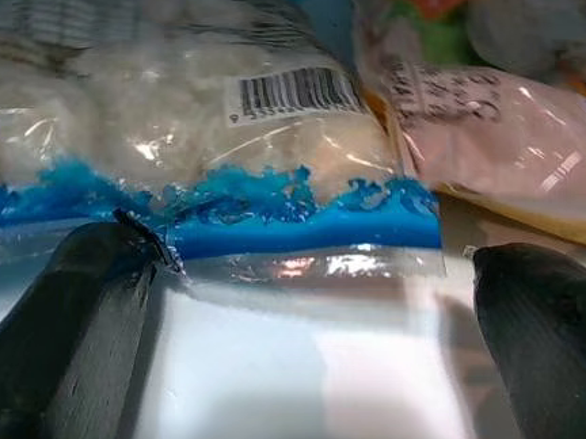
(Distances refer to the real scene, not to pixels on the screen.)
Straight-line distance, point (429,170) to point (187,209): 5 cm.
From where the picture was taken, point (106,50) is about 11 cm away.
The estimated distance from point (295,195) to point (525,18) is 9 cm.
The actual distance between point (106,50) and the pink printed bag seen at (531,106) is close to 9 cm.
